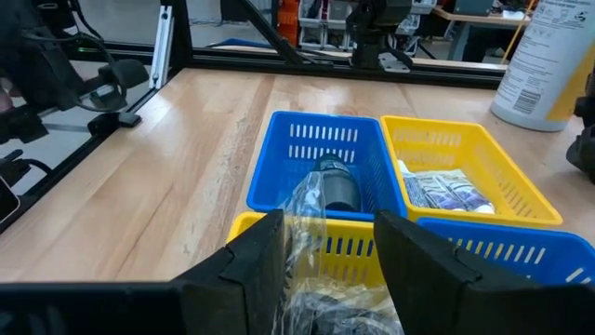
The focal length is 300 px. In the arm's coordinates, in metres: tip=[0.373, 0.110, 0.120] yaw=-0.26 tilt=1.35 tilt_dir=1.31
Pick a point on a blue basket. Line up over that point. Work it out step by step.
Blue basket: at (307, 135)
Going straight down, the gripper lands: below the image
Offset right in the image ~ 0.000 m
Offset up in the image ~ 0.218 m
Image right, in the arm's axes = (cos(yaw), sin(yaw)) = (cos(-0.26), sin(-0.26)) = (0.966, -0.257)
Image up, in the arm's axes = (-sin(yaw), cos(yaw)) = (0.257, 0.966)
Move = offset right * image right + offset up * image up = 0.000 * (0.966, -0.257) + 0.218 * (0.257, 0.966) = (0.056, 0.211) m
Target = tip + move = (0.373, 0.110) + (0.056, 0.211) = (0.429, 0.321) m
Distance to move = sqrt(0.056**2 + 0.211**2) = 0.218 m
Lined up before moving (within 0.02 m)? 0.218 >= 0.02, so no
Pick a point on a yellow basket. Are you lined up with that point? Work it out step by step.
Yellow basket: at (434, 144)
Going straight down, the gripper lands: below the image
Offset right in the image ~ 0.143 m
Offset up in the image ~ 0.216 m
Image right, in the arm's axes = (cos(yaw), sin(yaw)) = (cos(-0.26), sin(-0.26)) = (0.966, -0.257)
Image up, in the arm's axes = (-sin(yaw), cos(yaw)) = (0.257, 0.966)
Move = offset right * image right + offset up * image up = 0.143 * (0.966, -0.257) + 0.216 * (0.257, 0.966) = (0.194, 0.172) m
Target = tip + move = (0.373, 0.110) + (0.194, 0.172) = (0.567, 0.282) m
Distance to move = sqrt(0.194**2 + 0.172**2) = 0.259 m
Lined up (within 0.02 m)? 0.259 >= 0.02, so no
